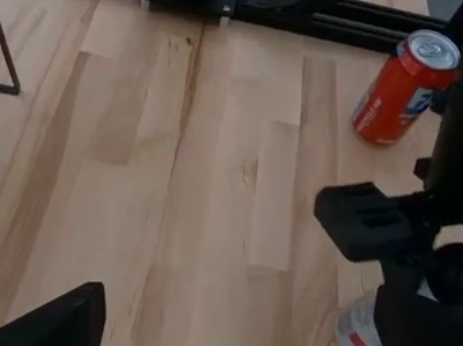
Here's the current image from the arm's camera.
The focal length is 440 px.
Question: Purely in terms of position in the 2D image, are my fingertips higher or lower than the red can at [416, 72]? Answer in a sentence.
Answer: In the 2D image, the fingertips appear lower than the red can at [416, 72].

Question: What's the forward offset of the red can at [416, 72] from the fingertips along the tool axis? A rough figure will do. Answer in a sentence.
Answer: The approach-axis offset between the TCP and the red can at [416, 72] is 36 cm.

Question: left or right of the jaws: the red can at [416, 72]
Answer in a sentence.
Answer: The red can at [416, 72] is positioned to the gripper's right.

